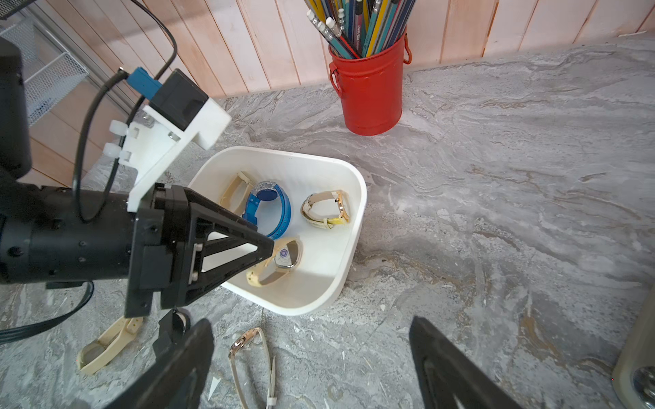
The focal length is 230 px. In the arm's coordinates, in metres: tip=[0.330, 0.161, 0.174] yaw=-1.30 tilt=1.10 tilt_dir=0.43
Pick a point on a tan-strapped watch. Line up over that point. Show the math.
Tan-strapped watch: pixel (333, 195)
Where the gripper would land: (365, 357)
Gap right in the image ≈ -0.020 m
Gap up in the image ≈ 0.170 m
Image right, in the arm's axes = (cos(yaw), sin(yaw)) = (cos(-1.30), sin(-1.30)) = (0.267, -0.964)
Image up, in the arm's axes = (-sin(yaw), cos(yaw)) = (0.964, 0.267)
Move = gap right × image right + gap up × image up = -0.020 × (0.267, -0.964) + 0.170 × (0.964, 0.267) = (0.159, 0.065) m
Target = tip + move = (0.330, 0.161) + (0.159, 0.065) = (0.489, 0.226) m
Distance to move = √(0.159² + 0.065²) = 0.172 m
Already lined up (within 0.02 m)? 0.172 ≥ 0.02, so no
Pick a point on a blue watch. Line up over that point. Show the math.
Blue watch: pixel (267, 191)
Where the gripper would land: (365, 357)
Gap right in the image ≈ -0.111 m
Gap up in the image ≈ 0.184 m
Image right, in the arm's axes = (cos(yaw), sin(yaw)) = (cos(-1.30), sin(-1.30)) = (0.267, -0.964)
Image up, in the arm's axes = (-sin(yaw), cos(yaw)) = (0.964, 0.267)
Move = gap right × image right + gap up × image up = -0.111 × (0.267, -0.964) + 0.184 × (0.964, 0.267) = (0.148, 0.156) m
Target = tip + move = (0.330, 0.161) + (0.148, 0.156) = (0.478, 0.317) m
Distance to move = √(0.148² + 0.156²) = 0.215 m
Already lined up (within 0.02 m)? 0.215 ≥ 0.02, so no
